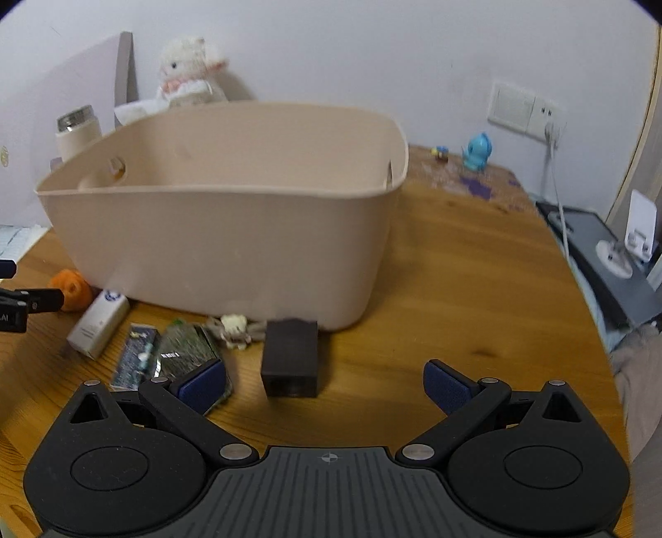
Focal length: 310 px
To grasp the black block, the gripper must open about 3 cm.
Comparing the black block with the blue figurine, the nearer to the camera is the black block.
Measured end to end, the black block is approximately 5 cm.
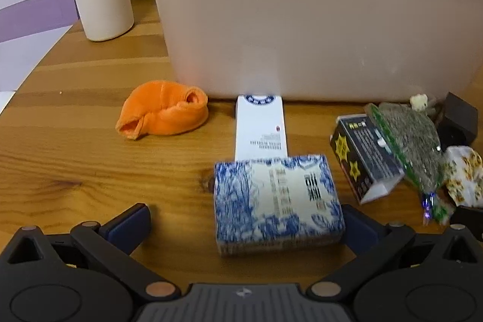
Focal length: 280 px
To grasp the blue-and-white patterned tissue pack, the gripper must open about 6 cm.
